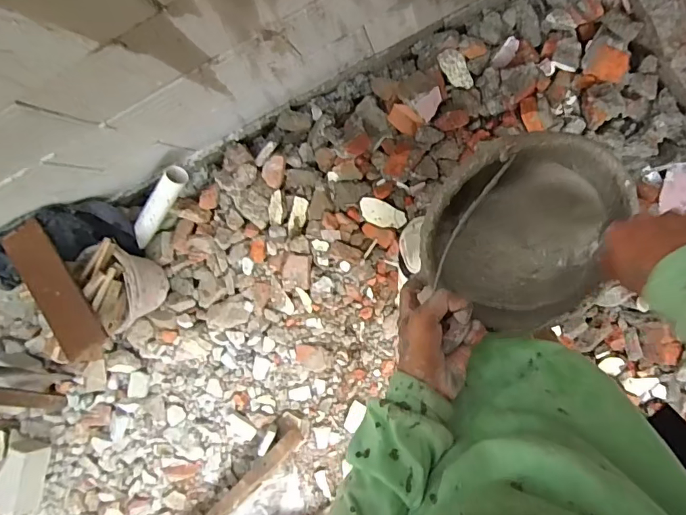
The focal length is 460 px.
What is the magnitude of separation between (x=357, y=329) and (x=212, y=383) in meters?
0.490

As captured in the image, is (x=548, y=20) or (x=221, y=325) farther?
(x=221, y=325)

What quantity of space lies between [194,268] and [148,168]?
0.327 metres

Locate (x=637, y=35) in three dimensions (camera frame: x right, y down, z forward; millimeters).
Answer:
(799, -601, 1192)

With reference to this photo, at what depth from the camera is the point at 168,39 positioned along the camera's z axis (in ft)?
2.741

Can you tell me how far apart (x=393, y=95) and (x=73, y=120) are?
790mm

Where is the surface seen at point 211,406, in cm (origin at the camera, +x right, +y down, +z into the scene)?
(-40.1, 46.0, 147.6)

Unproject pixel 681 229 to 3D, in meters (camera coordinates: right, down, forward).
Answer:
(0.271, -0.022, 0.352)

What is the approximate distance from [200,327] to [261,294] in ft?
0.720

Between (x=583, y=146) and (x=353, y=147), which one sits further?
(x=353, y=147)

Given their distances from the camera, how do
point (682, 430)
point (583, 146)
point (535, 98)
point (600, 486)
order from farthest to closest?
point (535, 98) > point (583, 146) > point (682, 430) > point (600, 486)

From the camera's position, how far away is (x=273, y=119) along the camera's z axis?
1389mm

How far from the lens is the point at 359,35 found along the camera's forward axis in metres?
1.128

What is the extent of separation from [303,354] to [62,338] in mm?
624

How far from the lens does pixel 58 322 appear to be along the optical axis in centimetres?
123.1

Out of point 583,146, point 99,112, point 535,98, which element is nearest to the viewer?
point 583,146

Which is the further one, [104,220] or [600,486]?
[104,220]

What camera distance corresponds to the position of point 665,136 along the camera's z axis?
1188mm

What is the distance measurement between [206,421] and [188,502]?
0.259 meters

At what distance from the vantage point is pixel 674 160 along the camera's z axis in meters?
1.171

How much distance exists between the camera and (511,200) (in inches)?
22.57

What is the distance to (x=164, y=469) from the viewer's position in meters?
1.501

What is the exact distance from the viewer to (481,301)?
1.824 feet
